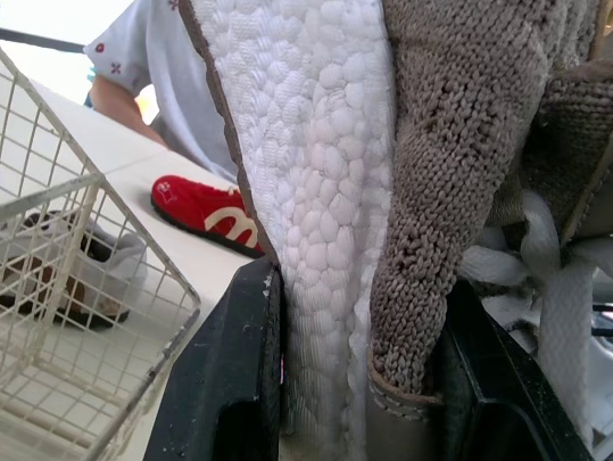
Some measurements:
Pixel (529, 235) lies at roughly 2.9 inches from the camera.
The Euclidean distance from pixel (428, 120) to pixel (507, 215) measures 0.9 inches.
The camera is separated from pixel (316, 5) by 2.9 inches.
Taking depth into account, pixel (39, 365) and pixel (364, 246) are 10.4 inches apart.
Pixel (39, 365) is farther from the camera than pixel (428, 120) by 7.7 inches.
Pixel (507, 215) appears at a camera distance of 2.9 inches.
